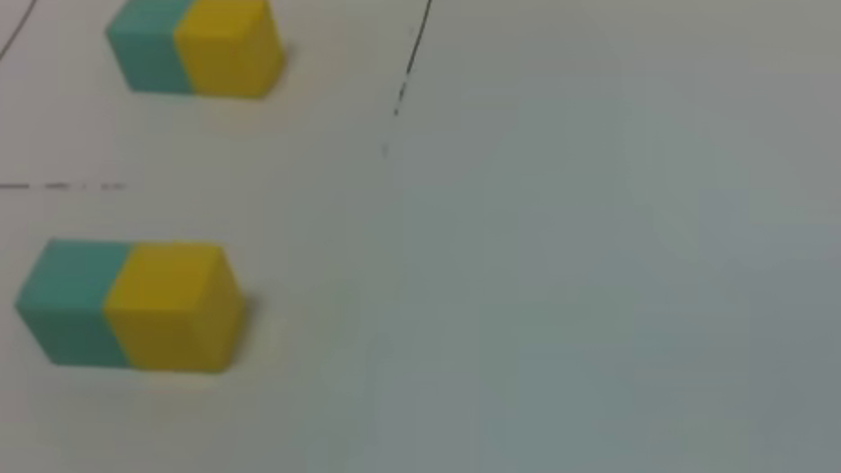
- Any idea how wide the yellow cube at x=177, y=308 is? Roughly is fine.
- about 6 cm
